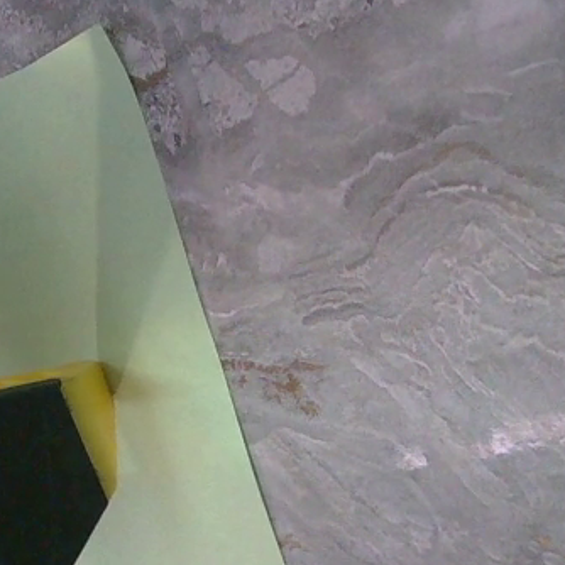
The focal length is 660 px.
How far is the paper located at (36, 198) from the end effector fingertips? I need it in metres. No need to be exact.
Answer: Around 0.13 m.
